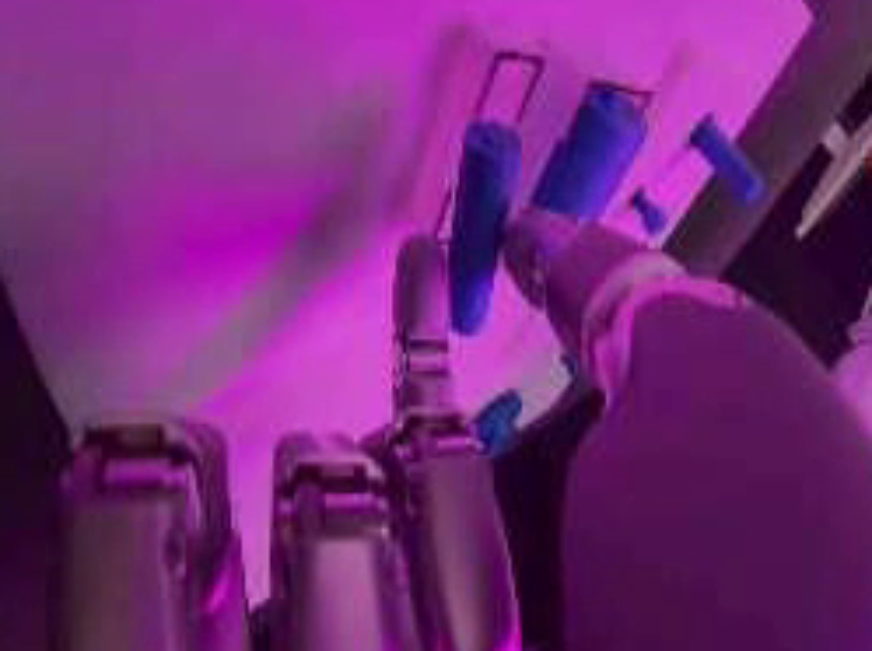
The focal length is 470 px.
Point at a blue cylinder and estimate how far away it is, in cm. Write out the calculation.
Position in the image: (607, 134)
Edge pixels: (563, 140), (625, 172)
Size in pixels = sqrt((625 - 563)**2 + (172 - 140)**2) = 70 px
Real size ~ 2.2 cm
Distance from the camera = focal length * real size / size in pixels = 470 * 2.2 / 70 = 14.8 cm
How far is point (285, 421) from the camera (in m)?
0.176
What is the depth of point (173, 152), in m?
0.079
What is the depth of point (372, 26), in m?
0.093
